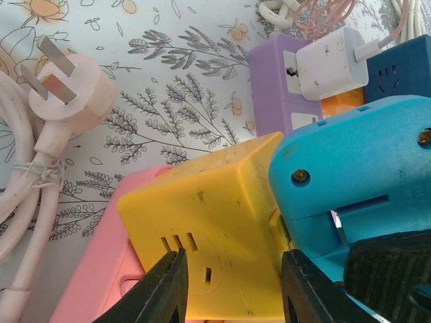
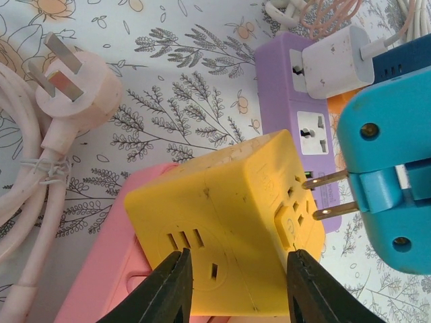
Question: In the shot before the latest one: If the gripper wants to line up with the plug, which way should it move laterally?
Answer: left

